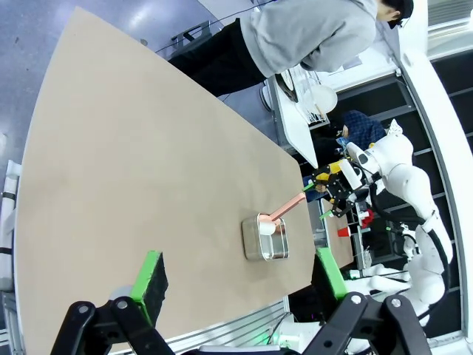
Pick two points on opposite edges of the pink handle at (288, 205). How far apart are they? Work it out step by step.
Physical span ≈ 11.6 cm
Edges: (270, 219), (304, 194)
Span in pixels = sqrt((304 - 270)^2 + (219 - 194)^2) = 42 px
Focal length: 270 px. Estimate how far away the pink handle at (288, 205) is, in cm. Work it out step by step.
Distance = focal length * physical span / span in pixels = 270 * 11.6 / 42 = 74.6 cm
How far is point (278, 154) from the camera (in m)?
1.109
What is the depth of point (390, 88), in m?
4.279
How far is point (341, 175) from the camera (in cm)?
68.2
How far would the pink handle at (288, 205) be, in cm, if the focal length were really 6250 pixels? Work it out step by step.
Distance = focal length * physical span / span in pixels = 6250 * 11.6 / 42 = 1726.2 cm
